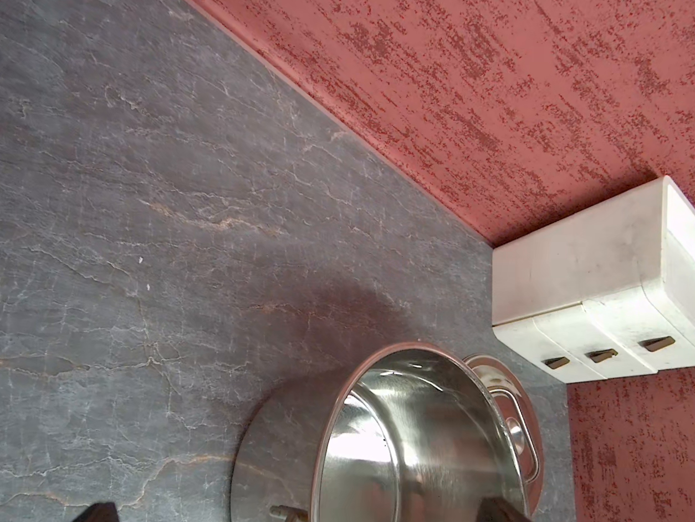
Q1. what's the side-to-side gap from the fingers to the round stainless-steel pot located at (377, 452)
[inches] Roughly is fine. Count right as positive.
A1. 4

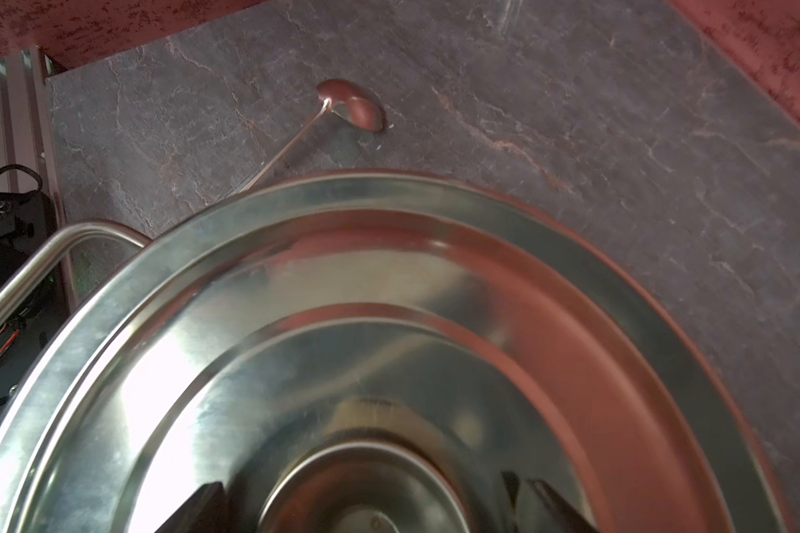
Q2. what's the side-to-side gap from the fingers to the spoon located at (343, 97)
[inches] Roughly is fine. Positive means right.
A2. -1

